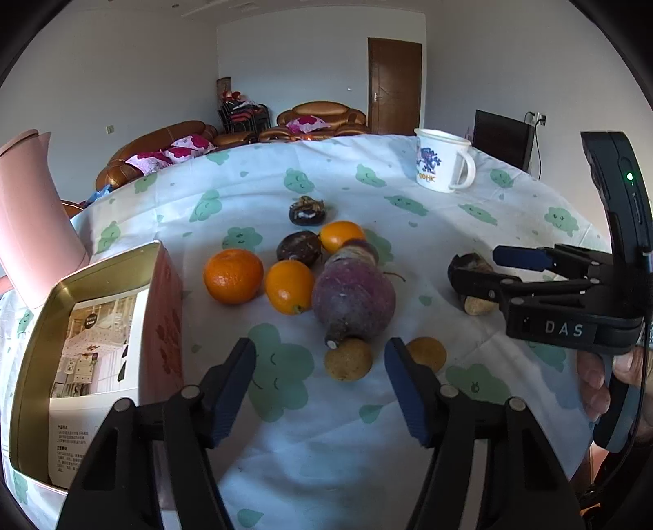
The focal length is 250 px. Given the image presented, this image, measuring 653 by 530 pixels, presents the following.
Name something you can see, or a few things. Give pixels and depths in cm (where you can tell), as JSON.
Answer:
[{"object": "oranges", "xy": [234, 276], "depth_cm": 17.2}, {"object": "open tin box", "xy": [37, 326]}, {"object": "dark round fruits", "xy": [299, 246], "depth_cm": 20.6}, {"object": "small tan fruit", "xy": [348, 359], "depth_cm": 12.8}, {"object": "big purple root", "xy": [354, 294], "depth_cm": 13.4}]

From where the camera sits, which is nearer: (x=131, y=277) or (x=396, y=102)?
(x=131, y=277)

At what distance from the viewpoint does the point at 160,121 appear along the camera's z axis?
2254 millimetres

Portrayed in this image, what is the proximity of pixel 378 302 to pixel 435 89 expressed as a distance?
4208 mm

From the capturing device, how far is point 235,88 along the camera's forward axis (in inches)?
128.36

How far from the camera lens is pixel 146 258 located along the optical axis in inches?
7.35

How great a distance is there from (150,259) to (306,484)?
0.699ft

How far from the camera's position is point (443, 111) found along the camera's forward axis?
2632 millimetres

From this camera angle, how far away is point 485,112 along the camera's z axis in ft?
4.055

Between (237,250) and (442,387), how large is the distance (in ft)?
0.542

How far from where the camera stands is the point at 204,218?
30.8 cm

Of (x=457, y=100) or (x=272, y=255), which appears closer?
(x=272, y=255)

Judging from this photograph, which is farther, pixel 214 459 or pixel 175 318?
pixel 175 318

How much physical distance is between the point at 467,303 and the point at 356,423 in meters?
0.120

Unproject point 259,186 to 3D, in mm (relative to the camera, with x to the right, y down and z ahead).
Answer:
(-92, -142, 357)

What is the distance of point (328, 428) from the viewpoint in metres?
0.117

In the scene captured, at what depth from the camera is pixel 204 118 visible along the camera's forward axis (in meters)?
3.088

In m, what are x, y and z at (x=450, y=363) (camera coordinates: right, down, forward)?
(0.086, 0.056, 0.142)
